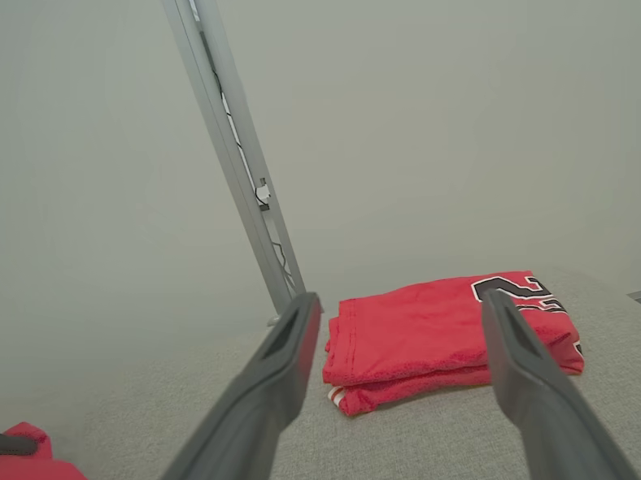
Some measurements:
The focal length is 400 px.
Of the pair pixel (244, 313) and the pale wall at (445, 106), the one farther out is pixel (244, 313).
Measured point to point, the metal post at (225, 122) and the pale wall at (445, 106) are 38.4 centimeters apart.
Of pixel (567, 156) and pixel (158, 329), the one farther from the camera is pixel (158, 329).
Of pixel (506, 117) and pixel (104, 452), the lower depth value goes to pixel (104, 452).
